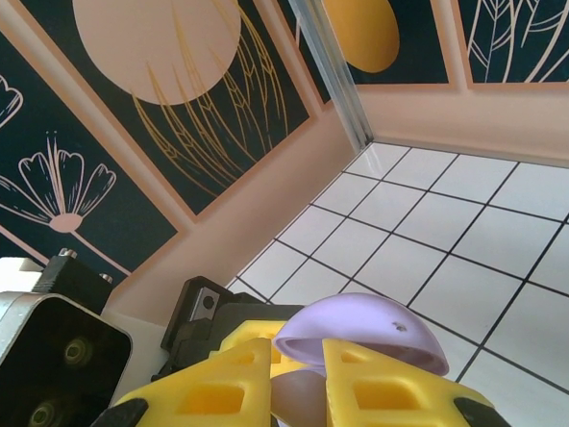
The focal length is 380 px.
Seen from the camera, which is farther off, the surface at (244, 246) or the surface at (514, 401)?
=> surface at (244, 246)
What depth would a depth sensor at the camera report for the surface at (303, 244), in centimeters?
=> 67.1
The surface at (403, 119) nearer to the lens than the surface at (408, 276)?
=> no
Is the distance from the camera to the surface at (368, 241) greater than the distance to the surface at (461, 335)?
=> yes
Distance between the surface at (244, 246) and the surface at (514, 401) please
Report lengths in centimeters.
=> 51.2
